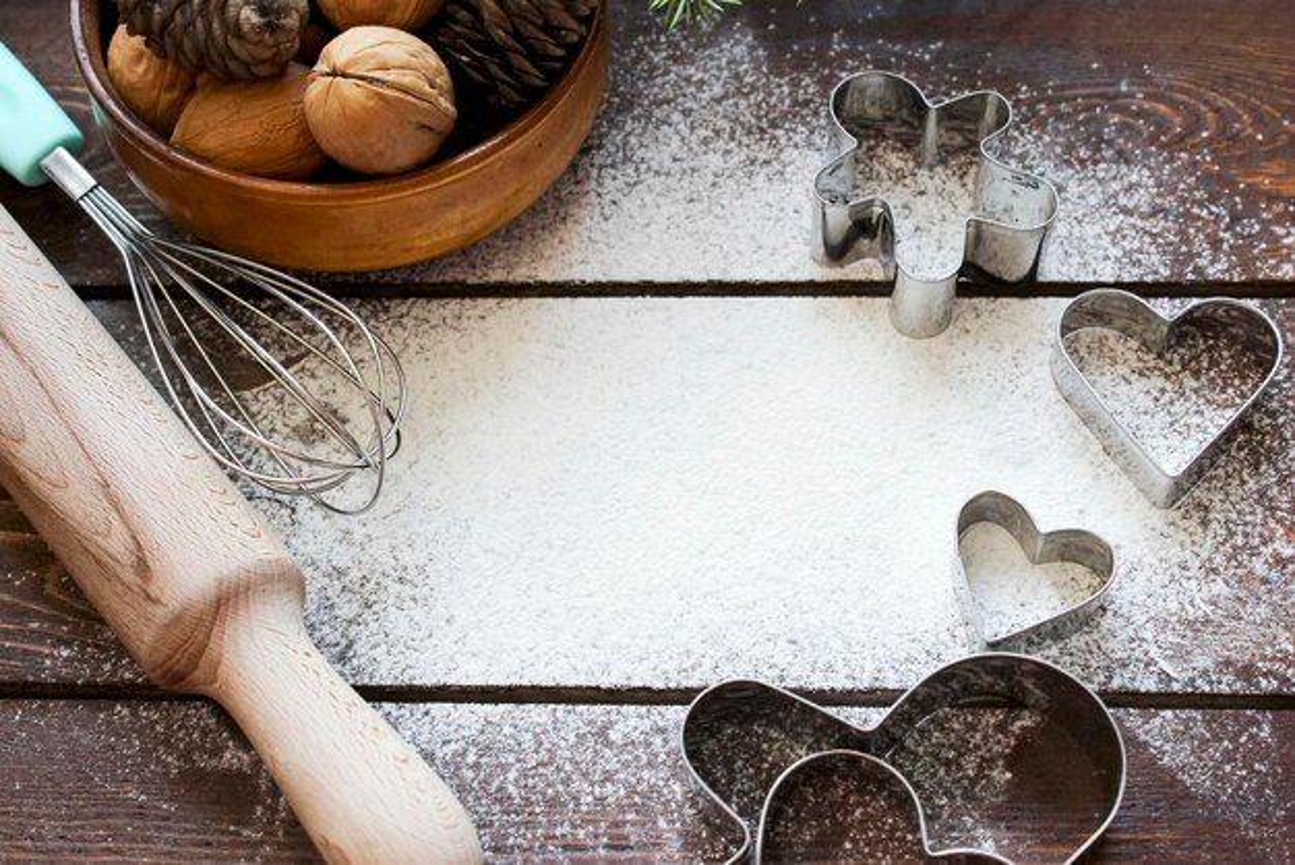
breadth of the wire whisk at <259, 346>: 5 cm
object width the metal cookie cutter at <931, 137>: 6 cm
estimated depth of the wire whisk at <259, 346>: 62 cm
viewer distance to the walnut at <253, 127>: 61 cm
